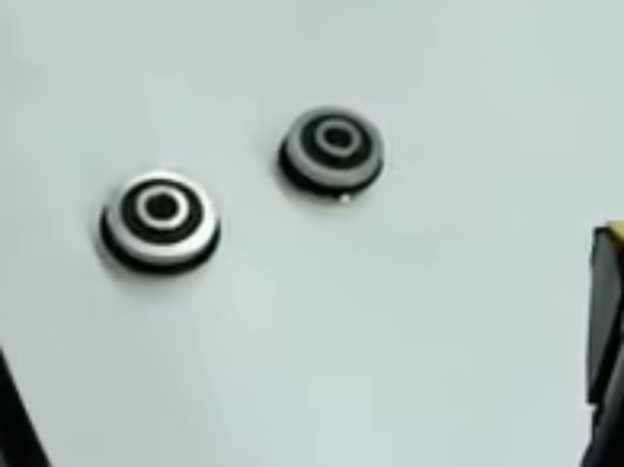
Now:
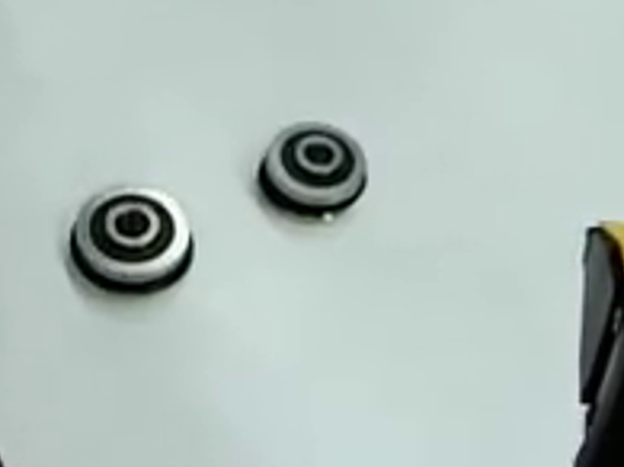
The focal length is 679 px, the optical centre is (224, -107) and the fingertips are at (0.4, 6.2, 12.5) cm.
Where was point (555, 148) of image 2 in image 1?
[557, 134]
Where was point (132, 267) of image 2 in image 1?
[162, 249]
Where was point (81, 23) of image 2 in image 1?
[96, 10]
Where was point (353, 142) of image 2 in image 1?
[370, 125]
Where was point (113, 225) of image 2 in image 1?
[143, 208]
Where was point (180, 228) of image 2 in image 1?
[208, 211]
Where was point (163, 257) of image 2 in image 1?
[191, 240]
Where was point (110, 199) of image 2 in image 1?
[139, 183]
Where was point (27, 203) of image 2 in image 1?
[55, 187]
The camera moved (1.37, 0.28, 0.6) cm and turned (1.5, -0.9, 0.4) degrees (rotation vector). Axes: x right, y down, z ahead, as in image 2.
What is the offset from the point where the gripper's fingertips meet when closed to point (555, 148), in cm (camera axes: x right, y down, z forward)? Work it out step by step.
Same point in image 1: (557, 134)
Lens distortion: too large to triangulate
Estimated depth ≈ 29.5 cm
Right of the camera ≈ 16.6 cm
Down from the camera ≈ 12.8 cm
From the fingertips = (right, down, depth) - fingertips = (16.6, 12.8, 29.5) - (0.4, 6.2, 12.5) = (16.2, 6.6, 17.0) cm
Would the fingertips close on that exact spot? no
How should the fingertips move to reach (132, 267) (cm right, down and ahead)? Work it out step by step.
Same point in image 1: (162, 249)
Lens distortion: too large to triangulate
Estimated depth ≈ 20.9 cm
Right of the camera ≈ -3.2 cm
Down from the camera ≈ 13.0 cm
From the fingertips = (right, down, depth) - fingertips = (-3.2, 13.0, 20.9) - (0.4, 6.2, 12.5) = (-3.6, 6.8, 8.4) cm
Would the fingertips close on that exact spot? no
